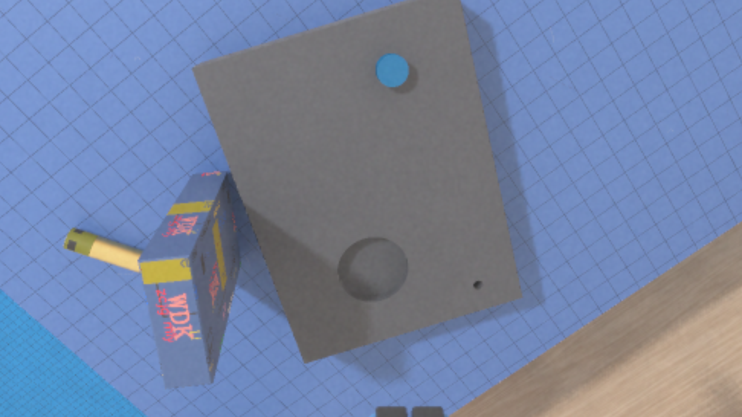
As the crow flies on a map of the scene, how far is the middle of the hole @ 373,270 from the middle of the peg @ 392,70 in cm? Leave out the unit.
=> 12
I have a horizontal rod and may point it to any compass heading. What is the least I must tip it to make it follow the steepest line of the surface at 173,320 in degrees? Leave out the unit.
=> 0
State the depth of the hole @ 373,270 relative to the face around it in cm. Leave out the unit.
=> 1
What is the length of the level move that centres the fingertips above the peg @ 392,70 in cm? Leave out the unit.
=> 5
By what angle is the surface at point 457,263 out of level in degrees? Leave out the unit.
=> 0
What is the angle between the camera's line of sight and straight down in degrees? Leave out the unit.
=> 21
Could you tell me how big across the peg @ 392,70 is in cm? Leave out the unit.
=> 2
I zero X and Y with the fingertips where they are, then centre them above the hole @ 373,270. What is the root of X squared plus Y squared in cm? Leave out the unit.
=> 8
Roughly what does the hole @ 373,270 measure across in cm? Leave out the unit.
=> 5
